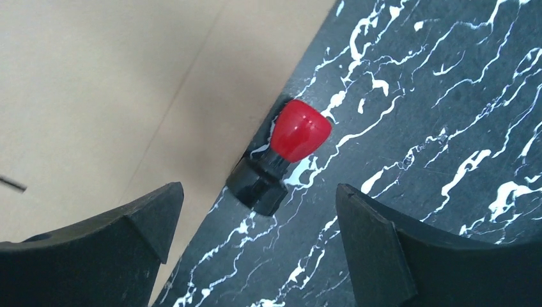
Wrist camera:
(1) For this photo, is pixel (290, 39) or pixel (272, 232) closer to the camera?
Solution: pixel (290, 39)
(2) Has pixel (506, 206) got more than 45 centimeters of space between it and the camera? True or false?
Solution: false
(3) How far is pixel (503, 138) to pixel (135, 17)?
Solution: 29.5 centimeters
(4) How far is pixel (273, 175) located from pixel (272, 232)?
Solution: 6.6 centimeters
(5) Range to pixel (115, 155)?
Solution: 19.6 centimeters
